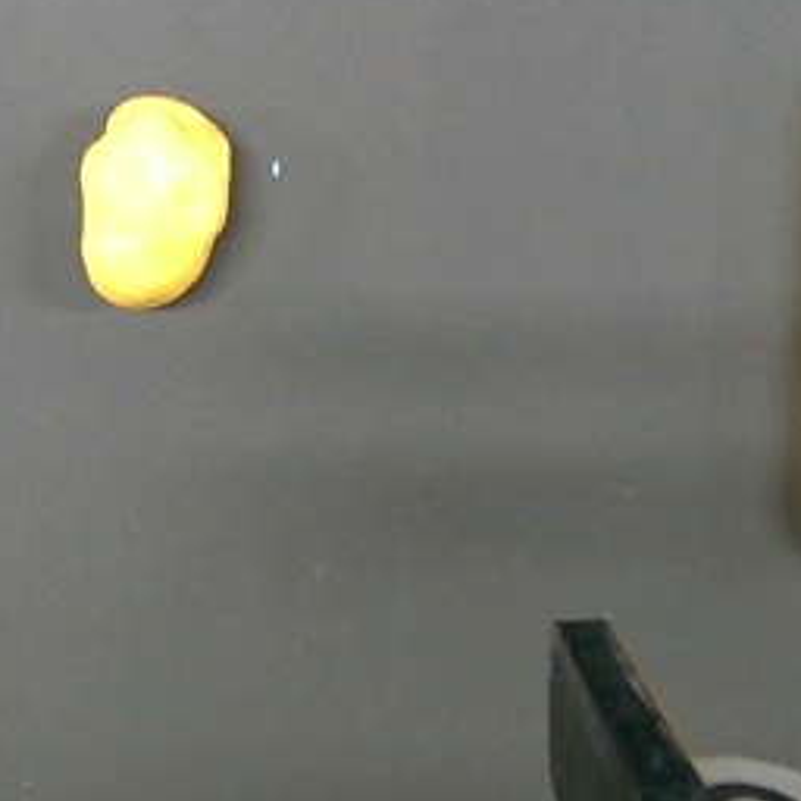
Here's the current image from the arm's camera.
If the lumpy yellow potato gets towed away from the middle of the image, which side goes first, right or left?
left

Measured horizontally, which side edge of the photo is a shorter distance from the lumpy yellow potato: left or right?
left

